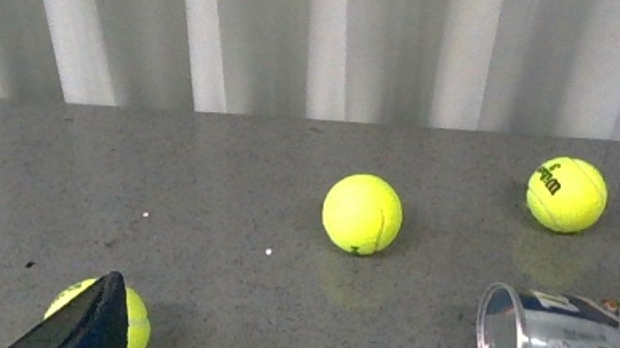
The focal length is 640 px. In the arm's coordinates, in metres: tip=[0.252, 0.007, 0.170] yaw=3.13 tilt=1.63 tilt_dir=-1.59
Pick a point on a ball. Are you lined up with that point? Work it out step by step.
Ball: pixel (362, 212)
Where the gripper would land if it went straight down: below the picture
Gap right in the picture ≈ 0.031 m
Gap up in the picture ≈ 0.370 m
Picture right, in the arm's axes = (cos(yaw), sin(yaw)) = (cos(3.13), sin(3.13)) = (-1.000, 0.012)
Picture up, in the arm's axes = (-sin(yaw), cos(yaw)) = (-0.012, -1.000)
Move = gap right × picture right + gap up × picture up = 0.031 × (-1.000, 0.012) + 0.370 × (-0.012, -1.000) = (-0.035, -0.370) m
Target = tip + move = (0.252, 0.007) + (-0.035, -0.370) = (0.217, -0.363) m
Distance to move = √((-0.035)² + (-0.370)²) = 0.372 m
Lined up (within 0.02 m)? 0.372 ≥ 0.02, so no
